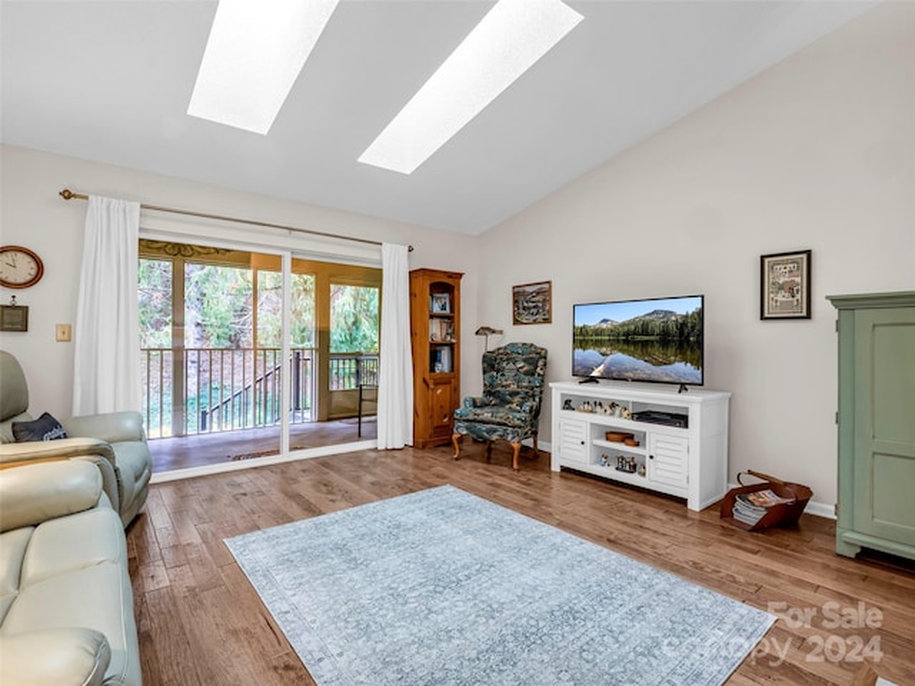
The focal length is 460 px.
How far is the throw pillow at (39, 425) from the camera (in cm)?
246.5
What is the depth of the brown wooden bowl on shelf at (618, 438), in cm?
362.7
